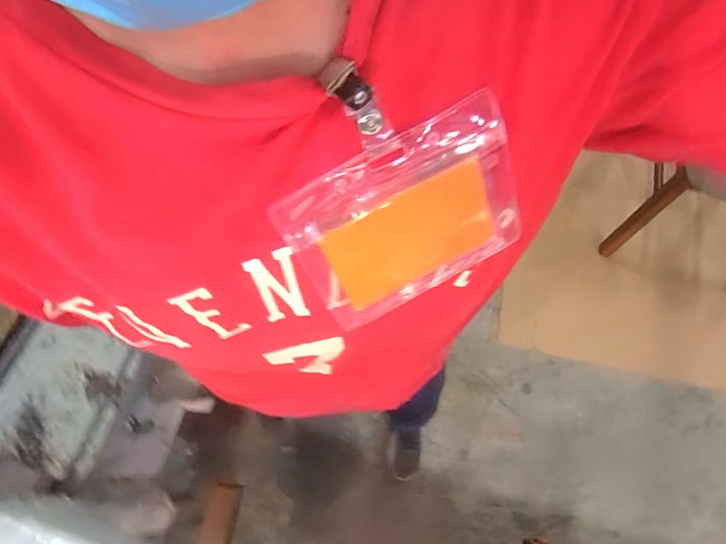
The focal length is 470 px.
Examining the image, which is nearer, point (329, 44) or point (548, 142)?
point (329, 44)

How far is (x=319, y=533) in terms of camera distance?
4.062 ft

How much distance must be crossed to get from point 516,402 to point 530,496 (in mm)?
251

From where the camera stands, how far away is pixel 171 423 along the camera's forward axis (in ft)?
3.51

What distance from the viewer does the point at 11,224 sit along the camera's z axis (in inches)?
7.26

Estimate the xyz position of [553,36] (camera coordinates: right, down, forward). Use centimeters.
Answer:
(7.4, -9.2, 18.3)

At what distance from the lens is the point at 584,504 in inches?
49.55

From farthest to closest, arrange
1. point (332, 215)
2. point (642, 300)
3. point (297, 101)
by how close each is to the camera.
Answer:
point (642, 300)
point (332, 215)
point (297, 101)

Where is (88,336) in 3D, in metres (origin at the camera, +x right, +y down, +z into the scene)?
(-0.507, 0.119, 0.881)

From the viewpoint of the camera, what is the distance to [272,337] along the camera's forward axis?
0.25 meters

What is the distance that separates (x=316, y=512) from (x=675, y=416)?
1.08 meters

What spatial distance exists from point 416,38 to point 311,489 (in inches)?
51.83

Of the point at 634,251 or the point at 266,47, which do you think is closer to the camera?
the point at 266,47

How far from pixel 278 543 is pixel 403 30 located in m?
1.31

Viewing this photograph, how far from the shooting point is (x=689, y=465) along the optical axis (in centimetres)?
133.3

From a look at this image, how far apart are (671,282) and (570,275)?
0.33 metres

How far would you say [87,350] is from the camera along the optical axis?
872mm

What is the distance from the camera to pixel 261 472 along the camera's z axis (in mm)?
1278

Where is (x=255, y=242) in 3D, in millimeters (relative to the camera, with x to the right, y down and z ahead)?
(-45, -12, 197)

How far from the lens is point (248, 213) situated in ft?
0.62

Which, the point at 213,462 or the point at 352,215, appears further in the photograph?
the point at 213,462

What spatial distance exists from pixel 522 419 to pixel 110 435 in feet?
3.50

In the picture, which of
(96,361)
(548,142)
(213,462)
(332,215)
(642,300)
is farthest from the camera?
(642,300)
